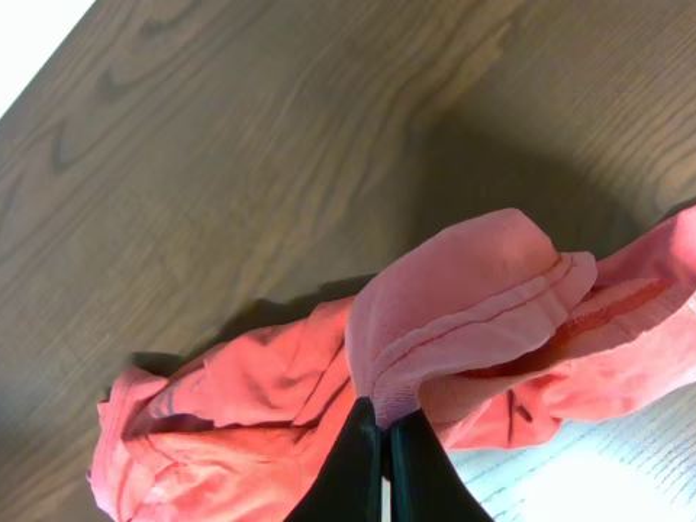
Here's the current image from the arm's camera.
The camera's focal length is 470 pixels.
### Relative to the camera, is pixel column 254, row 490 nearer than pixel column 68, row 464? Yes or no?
Yes.

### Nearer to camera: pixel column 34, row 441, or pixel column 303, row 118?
pixel column 303, row 118

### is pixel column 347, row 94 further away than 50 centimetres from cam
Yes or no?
No.

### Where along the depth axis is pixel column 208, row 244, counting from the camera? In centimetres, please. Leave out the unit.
45.9

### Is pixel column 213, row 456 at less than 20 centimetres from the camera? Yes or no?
No.

